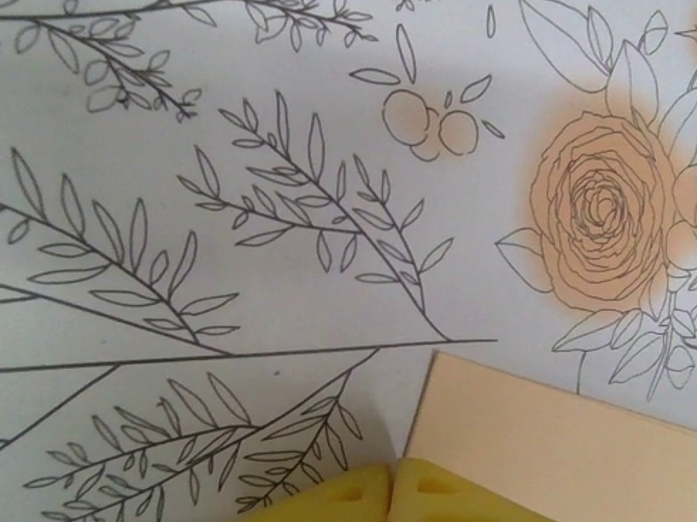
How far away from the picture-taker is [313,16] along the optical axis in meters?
0.090

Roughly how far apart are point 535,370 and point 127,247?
76mm

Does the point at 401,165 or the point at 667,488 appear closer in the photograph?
the point at 401,165

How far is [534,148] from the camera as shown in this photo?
10.5cm

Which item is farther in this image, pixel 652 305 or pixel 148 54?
pixel 652 305

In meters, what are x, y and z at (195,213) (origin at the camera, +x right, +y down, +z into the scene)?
(-0.022, -0.007, 0.083)

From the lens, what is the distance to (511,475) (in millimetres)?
101

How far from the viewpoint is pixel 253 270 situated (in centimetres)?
8.6

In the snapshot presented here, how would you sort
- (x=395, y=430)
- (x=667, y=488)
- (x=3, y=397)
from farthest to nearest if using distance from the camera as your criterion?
1. (x=667, y=488)
2. (x=395, y=430)
3. (x=3, y=397)

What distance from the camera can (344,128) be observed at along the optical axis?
0.299 ft

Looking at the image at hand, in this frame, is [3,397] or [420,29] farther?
[420,29]

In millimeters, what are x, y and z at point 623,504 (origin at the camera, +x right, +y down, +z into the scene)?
(59, 52, 112)

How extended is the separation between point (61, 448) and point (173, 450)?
15 mm

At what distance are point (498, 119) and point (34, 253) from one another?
0.079 m

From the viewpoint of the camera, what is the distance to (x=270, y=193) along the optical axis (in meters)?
0.087

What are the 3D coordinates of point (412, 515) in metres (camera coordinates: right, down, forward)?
(0.008, 0.033, 0.070)

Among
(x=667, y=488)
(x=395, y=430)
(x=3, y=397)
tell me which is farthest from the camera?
(x=667, y=488)

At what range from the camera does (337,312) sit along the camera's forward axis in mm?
91

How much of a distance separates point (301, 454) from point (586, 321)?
6.3 cm

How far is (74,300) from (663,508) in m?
0.125

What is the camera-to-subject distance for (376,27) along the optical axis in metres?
0.094

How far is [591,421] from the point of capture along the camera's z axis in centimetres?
10.8

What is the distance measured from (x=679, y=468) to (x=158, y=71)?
0.131 m
